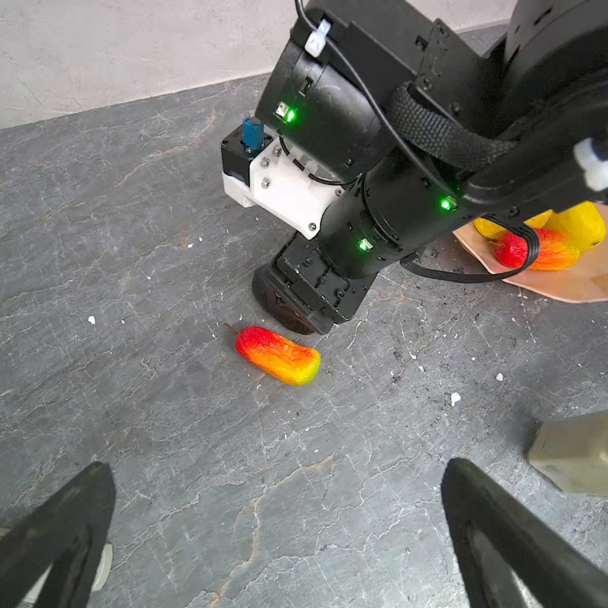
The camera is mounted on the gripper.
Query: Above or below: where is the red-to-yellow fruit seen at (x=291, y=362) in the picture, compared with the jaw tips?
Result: above
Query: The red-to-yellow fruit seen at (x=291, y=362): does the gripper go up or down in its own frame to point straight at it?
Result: down
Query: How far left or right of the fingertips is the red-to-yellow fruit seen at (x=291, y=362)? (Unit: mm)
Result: 15 to the right
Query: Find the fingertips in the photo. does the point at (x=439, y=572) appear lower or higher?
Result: lower
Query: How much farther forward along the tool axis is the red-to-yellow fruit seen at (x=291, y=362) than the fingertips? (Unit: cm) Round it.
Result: 19
